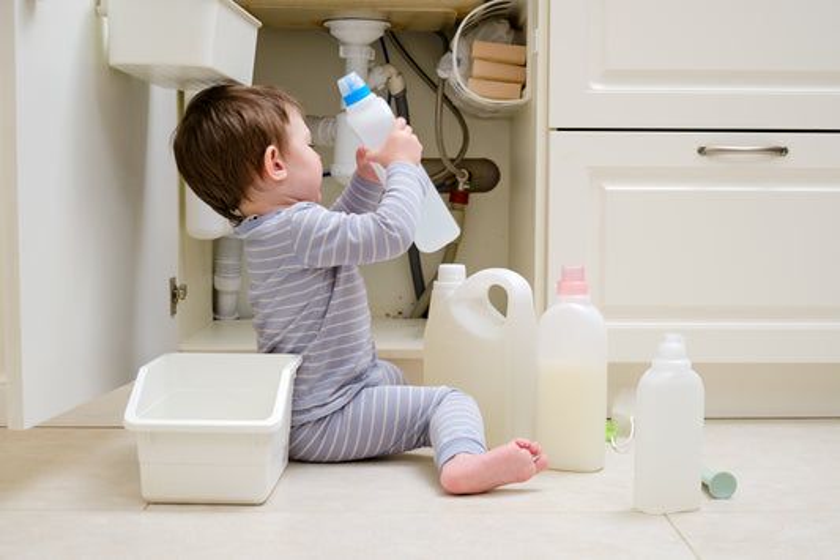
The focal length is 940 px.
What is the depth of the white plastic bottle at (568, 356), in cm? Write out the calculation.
Opposite edges: (572, 266), (572, 471)
Actual size ≈ 28.2 cm
Size in pixels = 471 − 266 = 205 px
Distance = focal length × actual size ÷ size in pixels = 940 × 28.2 ÷ 205 = 129.3 cm
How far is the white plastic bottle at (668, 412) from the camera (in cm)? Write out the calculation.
Opposite edges: (670, 333), (667, 514)
Actual size ≈ 21.1 cm
Size in pixels = √((670 − 667)² + (514 − 333)²) = 181 px
Distance = focal length × actual size ÷ size in pixels = 940 × 21.1 ÷ 181 = 109.6 cm
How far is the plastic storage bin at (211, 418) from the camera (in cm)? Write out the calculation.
Opposite edges: (123, 425), (290, 426)
Actual size ≈ 20.2 cm
Size in pixels = √((290 − 123)² + (426 − 425)²) = 167 px
Distance = focal length × actual size ÷ size in pixels = 940 × 20.2 ÷ 167 = 113.7 cm
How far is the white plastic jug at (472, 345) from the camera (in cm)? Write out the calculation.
Opposite edges: (490, 268), (490, 447)
Actual size ≈ 26.7 cm
Size in pixels = 447 − 268 = 179 px
Distance = focal length × actual size ÷ size in pixels = 940 × 26.7 ÷ 179 = 140.2 cm
